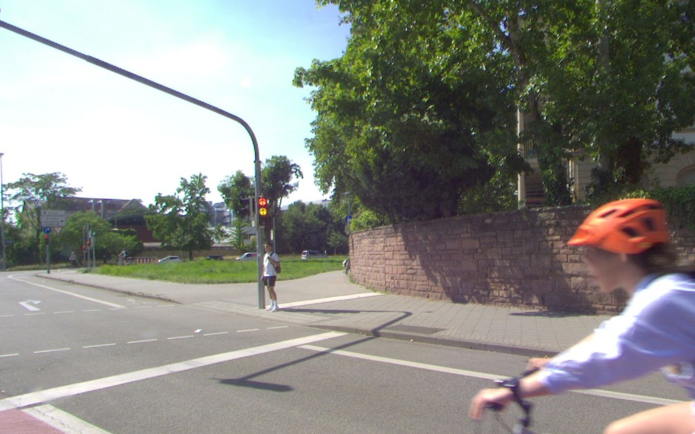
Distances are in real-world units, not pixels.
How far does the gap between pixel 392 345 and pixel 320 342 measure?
53.0 inches

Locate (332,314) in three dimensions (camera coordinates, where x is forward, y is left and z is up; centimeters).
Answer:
(1305, 36, -241)

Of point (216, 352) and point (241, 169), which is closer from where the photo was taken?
point (216, 352)

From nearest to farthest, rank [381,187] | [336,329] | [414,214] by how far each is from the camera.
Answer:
[336,329] → [381,187] → [414,214]

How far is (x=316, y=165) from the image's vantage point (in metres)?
44.2

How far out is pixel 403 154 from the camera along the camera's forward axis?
15.0 metres

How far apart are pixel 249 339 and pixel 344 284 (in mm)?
12606

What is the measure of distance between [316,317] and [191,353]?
15.4 ft

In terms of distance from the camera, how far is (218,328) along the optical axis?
11434 mm

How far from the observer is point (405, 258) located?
16.9 m

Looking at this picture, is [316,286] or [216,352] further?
[316,286]

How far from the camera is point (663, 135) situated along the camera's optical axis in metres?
13.6

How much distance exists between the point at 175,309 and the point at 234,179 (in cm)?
4206

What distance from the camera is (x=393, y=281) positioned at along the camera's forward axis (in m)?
17.8

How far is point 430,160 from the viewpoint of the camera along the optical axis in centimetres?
1376

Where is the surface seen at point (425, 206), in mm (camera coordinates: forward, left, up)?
(15259, -2369, 326)

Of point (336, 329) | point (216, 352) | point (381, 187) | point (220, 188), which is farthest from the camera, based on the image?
point (220, 188)

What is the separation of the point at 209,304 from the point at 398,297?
603 centimetres

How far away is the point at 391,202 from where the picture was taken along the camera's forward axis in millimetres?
15551

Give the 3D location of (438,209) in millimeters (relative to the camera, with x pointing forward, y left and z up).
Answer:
(16051, -2913, 240)

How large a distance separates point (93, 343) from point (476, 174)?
10699 mm

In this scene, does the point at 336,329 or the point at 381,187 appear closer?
the point at 336,329

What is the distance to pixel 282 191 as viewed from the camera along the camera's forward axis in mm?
53670
